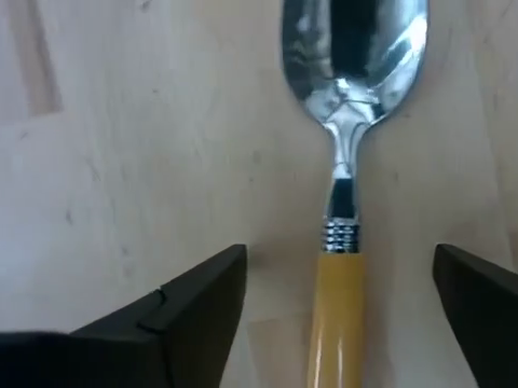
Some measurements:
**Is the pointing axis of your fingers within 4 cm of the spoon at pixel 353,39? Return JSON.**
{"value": false}

